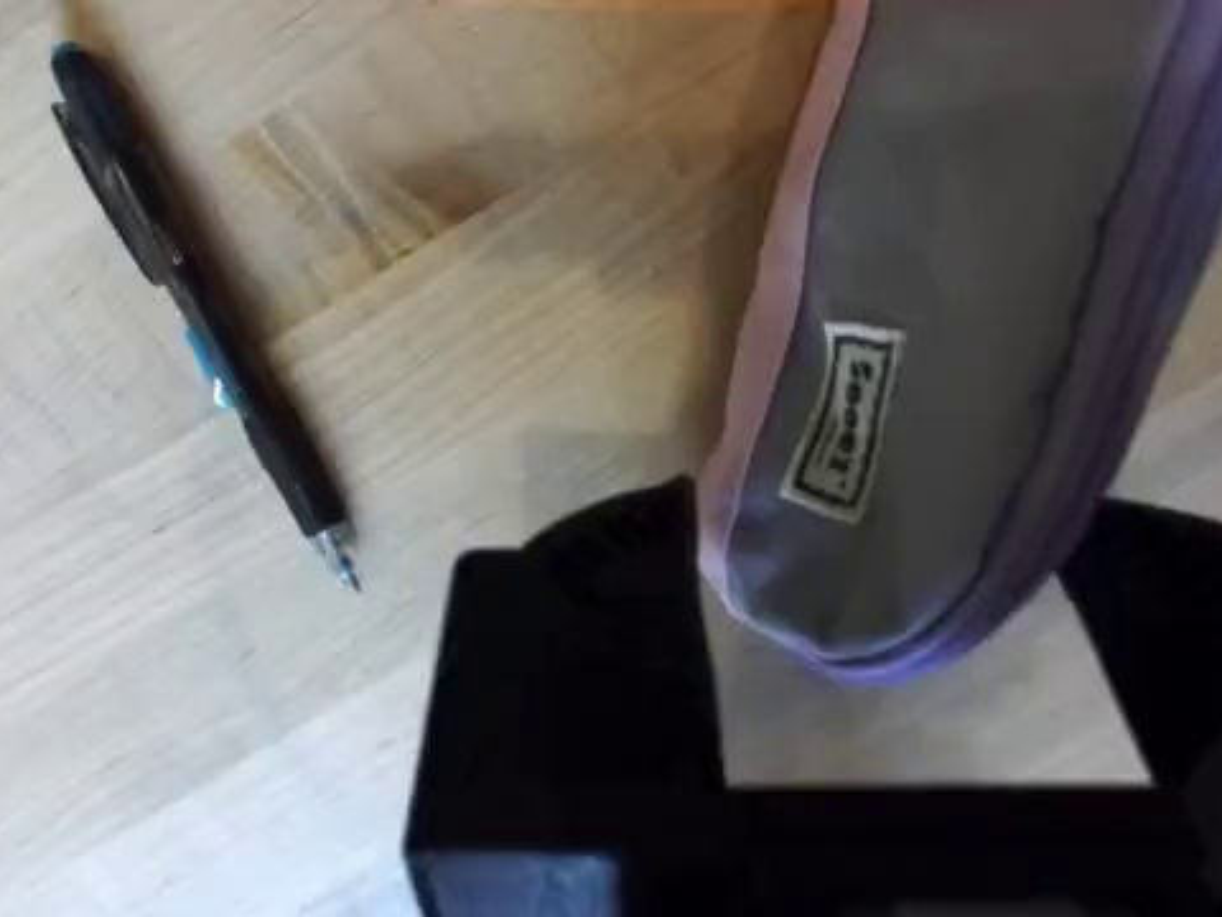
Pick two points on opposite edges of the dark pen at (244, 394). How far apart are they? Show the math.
True size ~ 14.7 cm
Opposite edges: (59, 50), (349, 588)
Apparent size = sqrt((349 - 59)**2 + (588 - 50)**2) = 611 px
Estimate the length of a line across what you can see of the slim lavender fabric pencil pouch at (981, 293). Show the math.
True size ~ 9.3 cm
Opposite edges: (778, 203), (1157, 371)
Apparent size = sqrt((1157 - 778)**2 + (371 - 203)**2) = 415 px
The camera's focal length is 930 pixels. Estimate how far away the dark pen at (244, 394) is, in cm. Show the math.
Distance from the camera = focal length * true size / apparent size = 930 * 14.7 / 611 = 22.4 cm
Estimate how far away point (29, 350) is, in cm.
23.9
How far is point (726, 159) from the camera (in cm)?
23.7
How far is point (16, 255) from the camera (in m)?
0.23
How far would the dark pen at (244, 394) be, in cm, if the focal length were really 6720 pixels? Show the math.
Distance from the camera = focal length * true size / apparent size = 6720 * 14.7 / 611 = 161.7 cm
